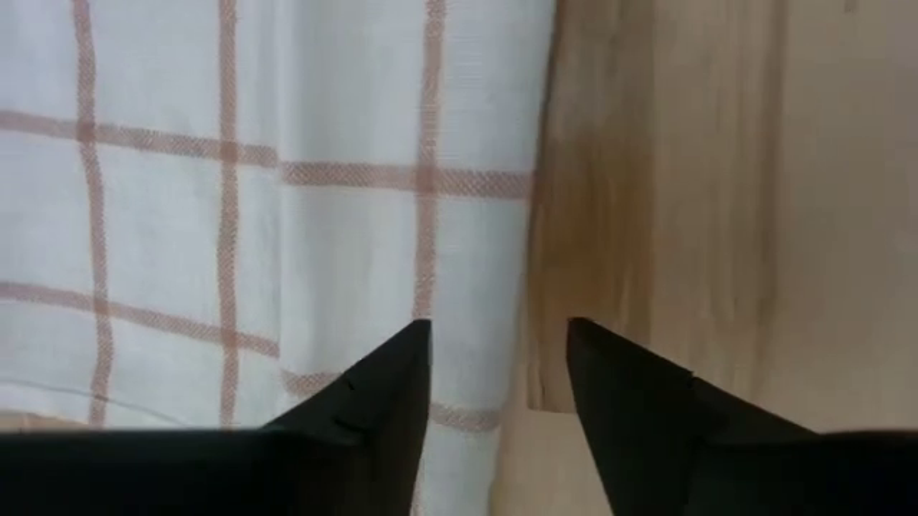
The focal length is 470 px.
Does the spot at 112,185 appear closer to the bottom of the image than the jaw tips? No.
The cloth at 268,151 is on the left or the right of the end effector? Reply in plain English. To grasp the cloth at 268,151, the jaws have to slide left.
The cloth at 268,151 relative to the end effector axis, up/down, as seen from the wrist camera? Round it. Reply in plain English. In the eye-in-hand camera, the up/down gap between the gripper's aim and the cloth at 268,151 is 4 cm up.
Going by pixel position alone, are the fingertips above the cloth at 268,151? No.
